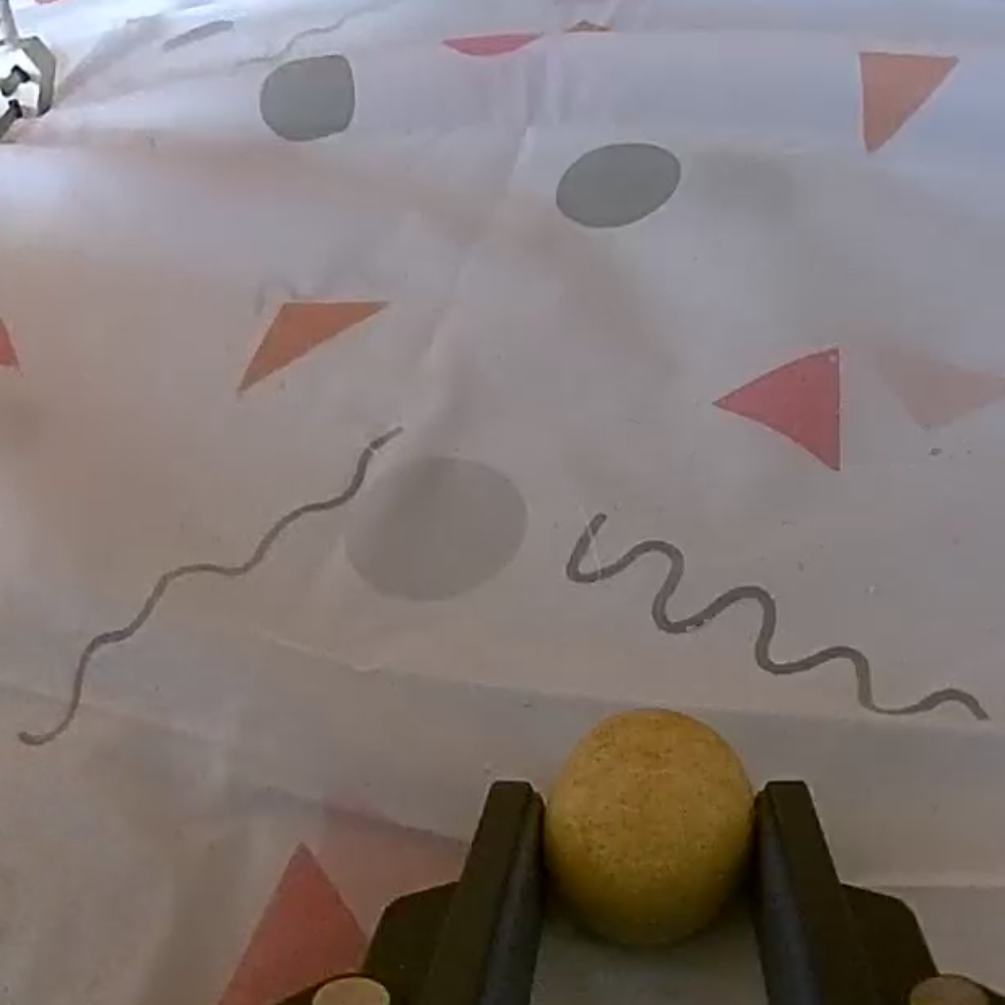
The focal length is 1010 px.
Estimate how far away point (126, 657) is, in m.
0.144
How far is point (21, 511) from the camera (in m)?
0.165
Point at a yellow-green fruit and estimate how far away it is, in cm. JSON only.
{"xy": [644, 836], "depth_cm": 10.8}
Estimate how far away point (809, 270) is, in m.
0.207
